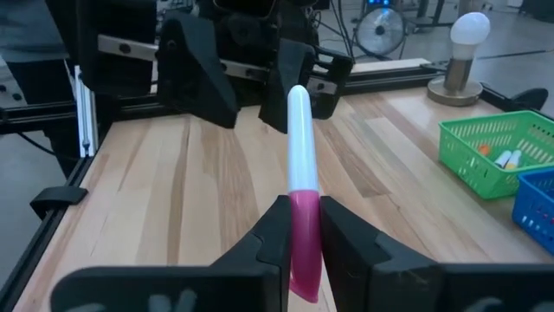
By my estimate, the spot at pixel <412, 65> is 733 mm from the camera.
Looking through the camera, the marker @ <298, 148> is about 116 mm away.
Of the pair the spot at pixel <525, 147> and the spot at pixel <254, 244>, the one farther out is the spot at pixel <525, 147>.
The spot at pixel <529, 107> lies at roughly 503 mm from the camera.
Weighing the spot at pixel <172, 79> against the spot at pixel <27, 129> for camera distance, the nearer is the spot at pixel <172, 79>.
Measured in 3D, the distance from the spot at pixel <529, 107> to the spot at pixel <412, 65> is 293 mm.
The spot at pixel <240, 76> sits 206 mm from the camera.
